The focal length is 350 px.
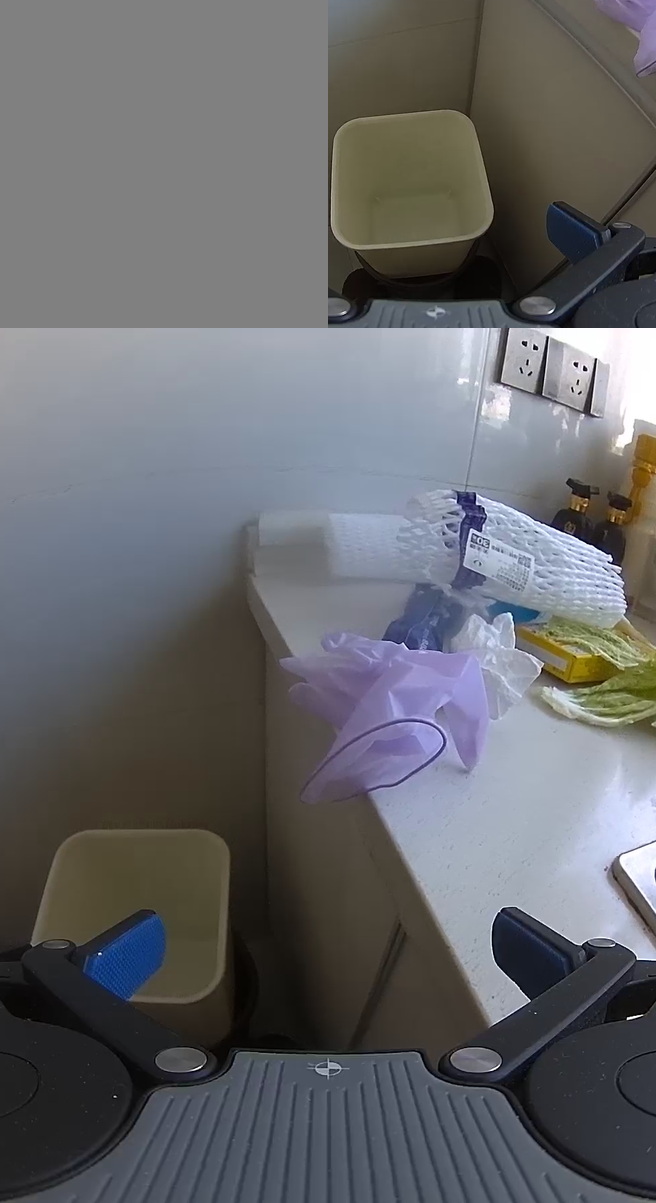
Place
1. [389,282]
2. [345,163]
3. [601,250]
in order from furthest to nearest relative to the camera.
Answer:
[389,282] > [345,163] > [601,250]

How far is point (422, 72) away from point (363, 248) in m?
0.32

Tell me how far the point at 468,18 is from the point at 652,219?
1.387 ft

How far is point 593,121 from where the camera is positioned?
1.314 feet

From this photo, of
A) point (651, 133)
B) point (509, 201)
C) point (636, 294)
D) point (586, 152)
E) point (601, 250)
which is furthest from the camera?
point (509, 201)

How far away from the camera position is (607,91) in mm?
360

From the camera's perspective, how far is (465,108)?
728 millimetres

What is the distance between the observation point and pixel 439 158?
0.60 m

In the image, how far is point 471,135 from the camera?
0.53 meters

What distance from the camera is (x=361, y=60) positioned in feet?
1.68

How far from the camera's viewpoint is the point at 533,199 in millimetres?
607

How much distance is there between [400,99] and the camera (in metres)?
0.62

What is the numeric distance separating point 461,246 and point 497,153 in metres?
0.23

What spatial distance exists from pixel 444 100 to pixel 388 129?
0.18 meters

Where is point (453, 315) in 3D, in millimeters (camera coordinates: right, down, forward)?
(-6, 29, 61)

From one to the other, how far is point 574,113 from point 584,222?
0.33 meters

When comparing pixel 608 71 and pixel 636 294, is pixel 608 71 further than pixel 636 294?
Yes

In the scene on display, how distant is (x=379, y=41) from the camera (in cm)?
50.2

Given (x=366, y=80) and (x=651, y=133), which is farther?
(x=366, y=80)

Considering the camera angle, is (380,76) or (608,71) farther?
(380,76)

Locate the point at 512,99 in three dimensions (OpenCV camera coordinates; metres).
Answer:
(0.034, -0.104, 0.564)

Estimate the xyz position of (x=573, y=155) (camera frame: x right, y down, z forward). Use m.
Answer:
(0.110, -0.010, 0.461)
